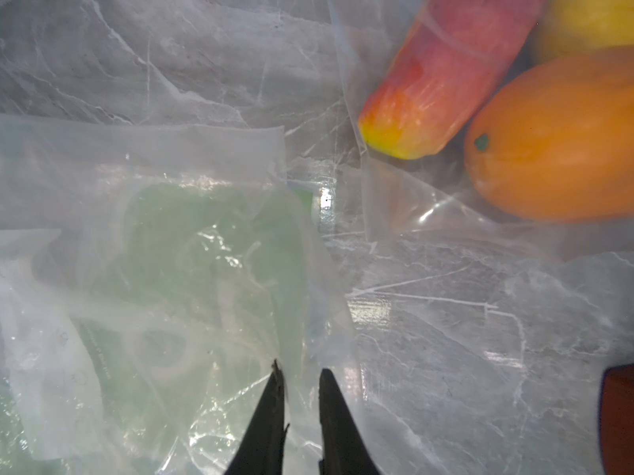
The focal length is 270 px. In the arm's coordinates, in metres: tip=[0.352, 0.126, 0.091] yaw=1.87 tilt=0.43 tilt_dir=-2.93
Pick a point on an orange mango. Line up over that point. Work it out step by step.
Orange mango: at (580, 135)
Spot straight below the gripper: (298, 310)
Error right in the image ≈ 0.111 m
Error up in the image ≈ 0.087 m
Image right, in the arm's axes = (cos(yaw), sin(yaw)) = (cos(1.87), sin(1.87)) = (-0.295, 0.956)
Image up, in the arm's axes = (-sin(yaw), cos(yaw)) = (-0.956, -0.295)
Move = error right × image right + error up × image up = 0.111 × (-0.295, 0.956) + 0.087 × (-0.956, -0.295) = (-0.116, 0.080) m
New position = tip + move = (0.352, 0.126) + (-0.116, 0.080) = (0.236, 0.206) m
Distance to move = √((-0.116)² + 0.080²) = 0.141 m
Lined up to begin with (within 0.02 m)? 0.141 ≥ 0.02, so no
